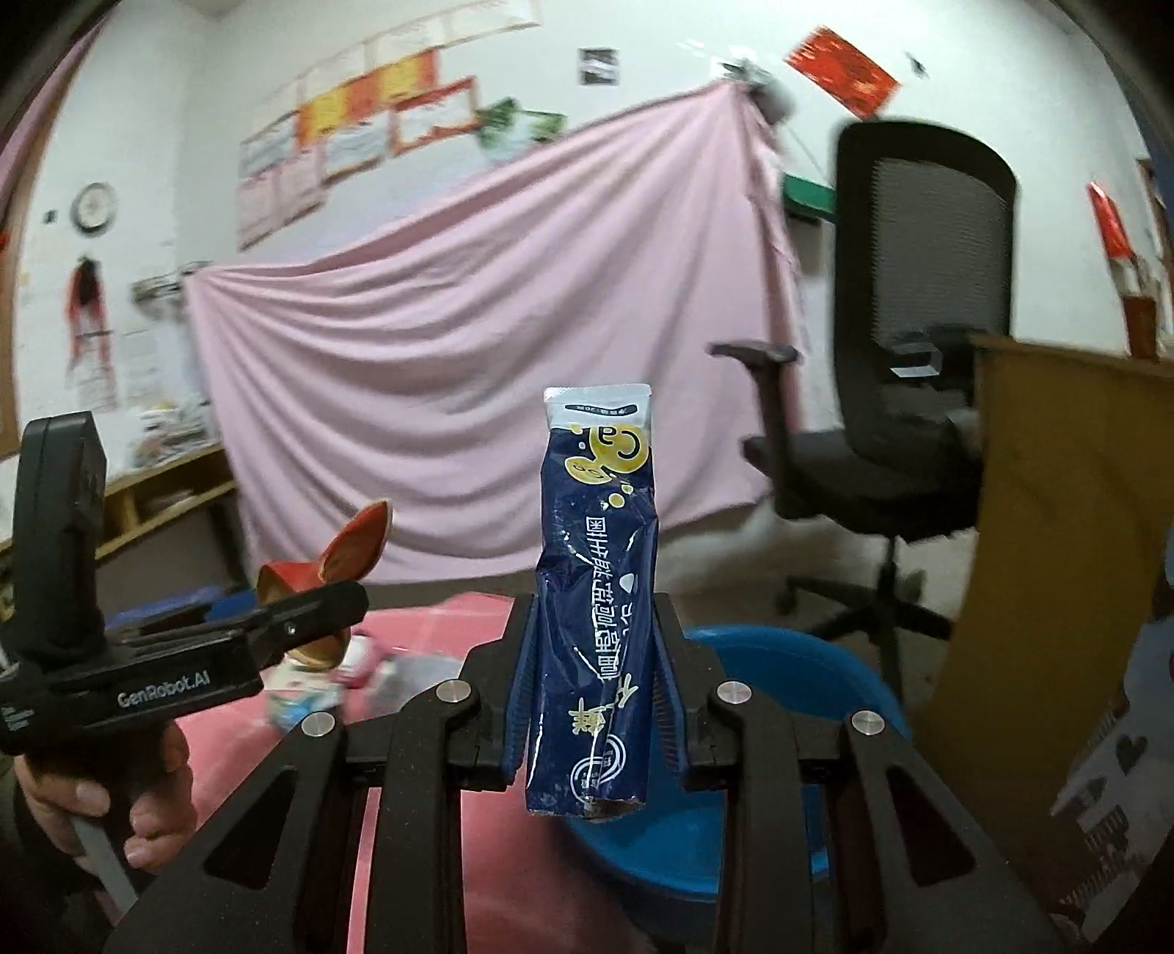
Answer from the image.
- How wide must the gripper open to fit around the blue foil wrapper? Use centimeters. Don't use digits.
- three centimetres
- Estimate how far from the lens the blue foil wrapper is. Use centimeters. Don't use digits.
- ten centimetres
